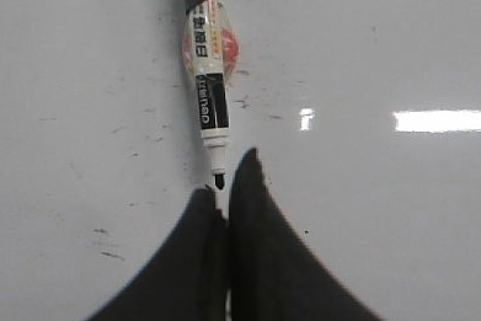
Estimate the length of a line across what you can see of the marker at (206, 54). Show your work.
True span ~ 1.7 cm
Edge pixels: (189, 56), (222, 53)
Span in the image = sqrt((222 - 189)**2 + (56 - 53)**2) = 33 px
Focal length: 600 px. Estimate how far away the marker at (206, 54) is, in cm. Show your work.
Depth = focal length * true span / span in the image = 600 * 1.7 / 33 = 30.9 cm
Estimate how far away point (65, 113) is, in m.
0.35
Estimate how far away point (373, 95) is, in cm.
33.4
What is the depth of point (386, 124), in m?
0.33
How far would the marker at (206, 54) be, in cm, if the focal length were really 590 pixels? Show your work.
Depth = focal length * true span / span in the image = 590 * 1.7 / 33 = 30.4 cm
